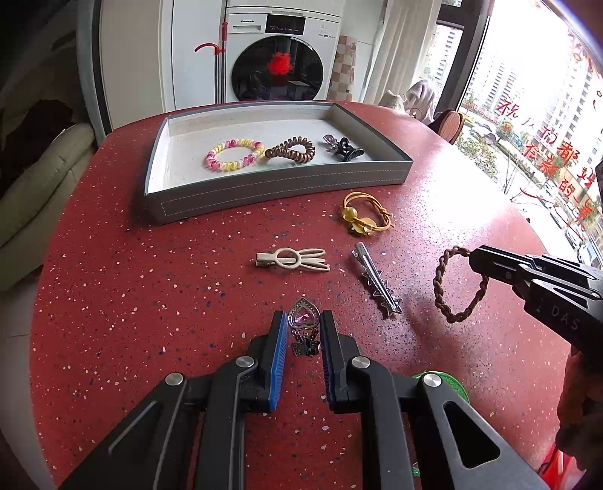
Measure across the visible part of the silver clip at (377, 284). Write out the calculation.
Real size ≈ 5.9 cm
Opposite edges: (354, 248), (396, 313)
Size in pixels = sqrt((396 - 354)^2 + (313 - 248)^2) = 77 px
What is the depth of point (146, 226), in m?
0.179
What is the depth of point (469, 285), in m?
0.189
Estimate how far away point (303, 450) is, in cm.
10.0
